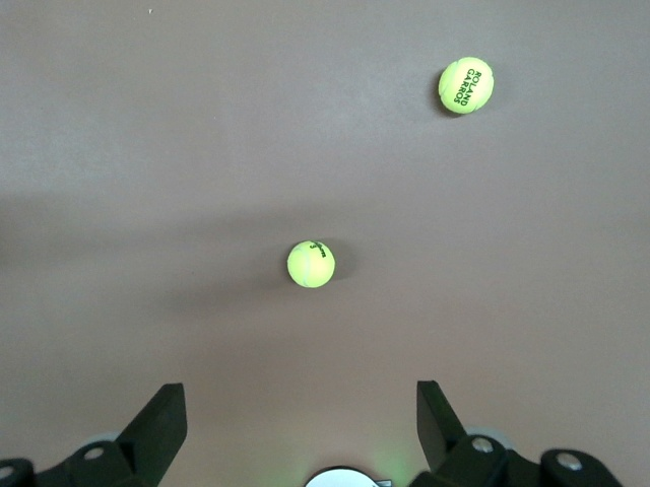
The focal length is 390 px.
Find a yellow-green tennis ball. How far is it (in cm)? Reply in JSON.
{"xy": [465, 85], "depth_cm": 48.5}
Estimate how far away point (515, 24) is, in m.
0.527
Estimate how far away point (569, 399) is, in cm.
66.5
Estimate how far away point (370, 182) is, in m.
0.579
